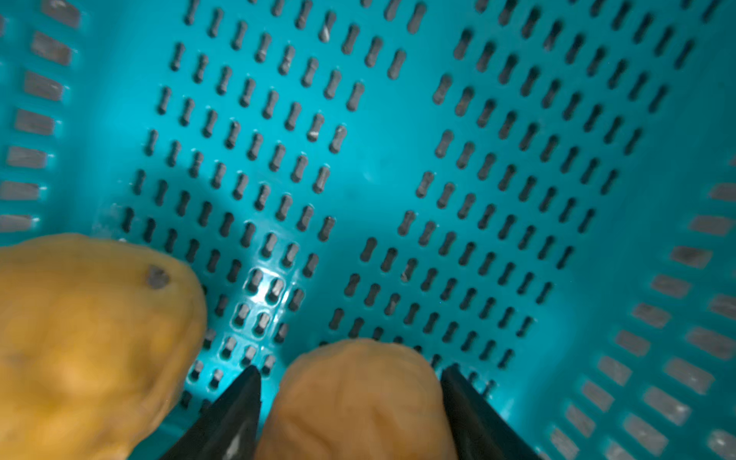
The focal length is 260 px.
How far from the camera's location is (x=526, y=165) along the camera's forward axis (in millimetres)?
93

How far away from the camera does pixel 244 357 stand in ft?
0.365

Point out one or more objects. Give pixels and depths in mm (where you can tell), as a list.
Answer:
- yellower potato (88,338): 62 mm
- browner potato (358,403)

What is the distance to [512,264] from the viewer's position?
10.1 cm

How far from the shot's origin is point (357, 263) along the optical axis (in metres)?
0.100

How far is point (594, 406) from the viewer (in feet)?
0.314

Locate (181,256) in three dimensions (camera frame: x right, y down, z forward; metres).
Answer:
(-0.067, 0.009, 0.100)

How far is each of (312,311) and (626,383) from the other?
117 millimetres

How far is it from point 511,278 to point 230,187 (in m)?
0.112

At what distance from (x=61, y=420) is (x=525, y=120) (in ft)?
0.495

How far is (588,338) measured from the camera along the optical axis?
4.01 inches

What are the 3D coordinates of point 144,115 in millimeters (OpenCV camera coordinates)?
(-73, -38, 90)

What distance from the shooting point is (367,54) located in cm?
8.8

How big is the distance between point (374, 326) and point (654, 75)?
0.424 feet

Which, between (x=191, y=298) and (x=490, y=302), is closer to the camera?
(x=191, y=298)

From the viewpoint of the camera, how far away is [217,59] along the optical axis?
88 millimetres
